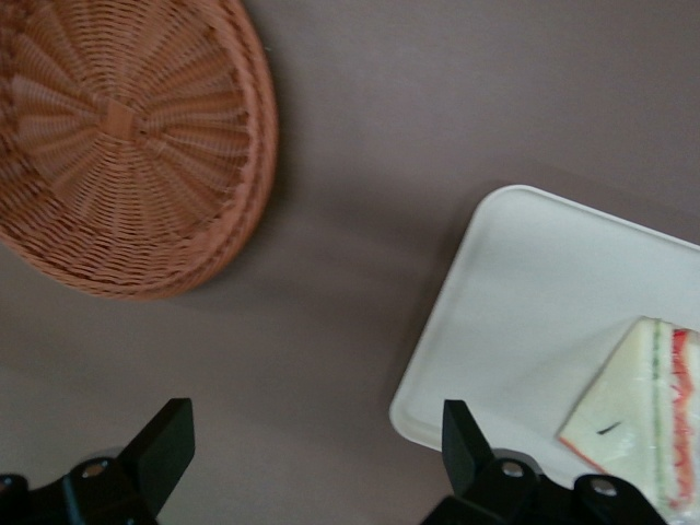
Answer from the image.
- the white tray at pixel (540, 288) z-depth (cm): 36
